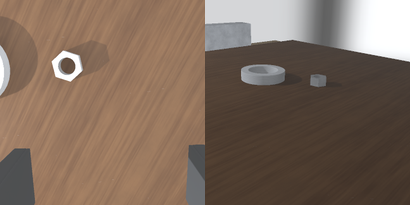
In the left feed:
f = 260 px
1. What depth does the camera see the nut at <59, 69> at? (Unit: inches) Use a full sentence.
Relative to the camera, the nut at <59, 69> sits at a depth of 14.9 inches.
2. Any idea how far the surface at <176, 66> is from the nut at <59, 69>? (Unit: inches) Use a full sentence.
distance from the surface at <176, 66> to the nut at <59, 69> is roughly 6.9 inches
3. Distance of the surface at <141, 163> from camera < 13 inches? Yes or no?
no
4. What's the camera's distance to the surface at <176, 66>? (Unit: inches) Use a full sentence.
The surface at <176, 66> is at a depth of 15.4 inches.
